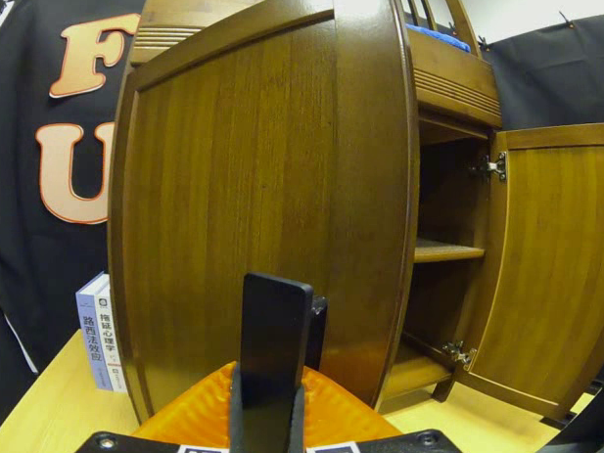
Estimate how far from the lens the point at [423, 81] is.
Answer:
32.5 centimeters or so.
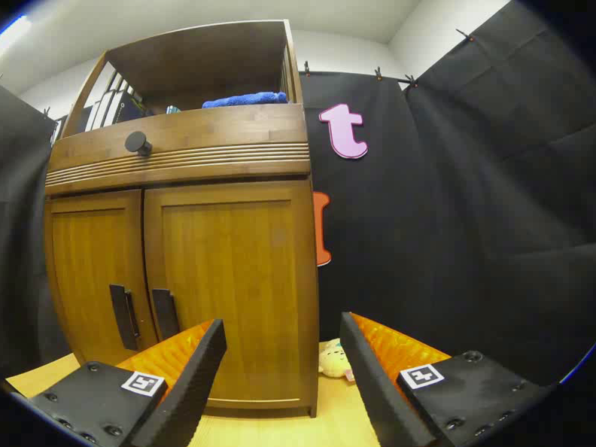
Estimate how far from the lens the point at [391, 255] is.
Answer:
92.6 centimeters or so.
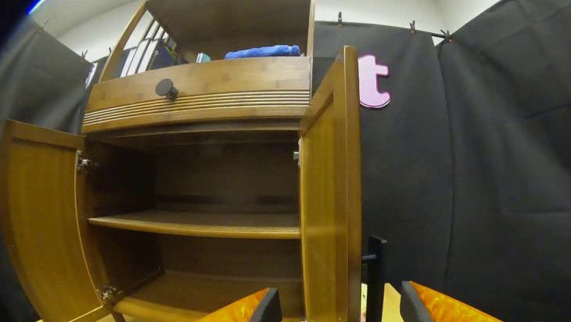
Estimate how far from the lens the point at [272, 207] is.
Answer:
78.4 centimeters or so.
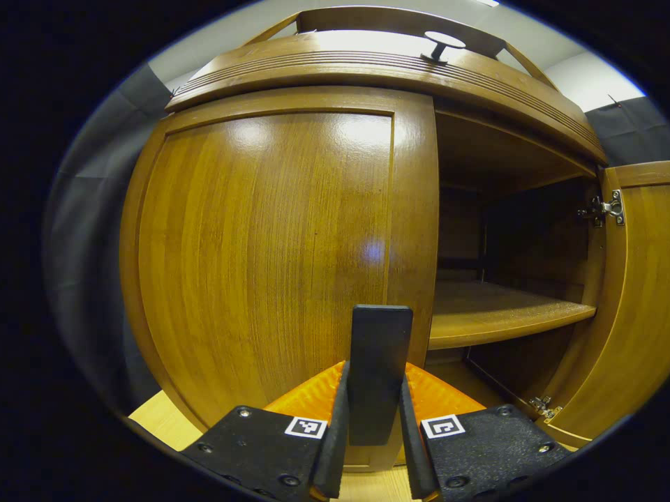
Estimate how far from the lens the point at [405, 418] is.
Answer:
6.6 centimeters or so.
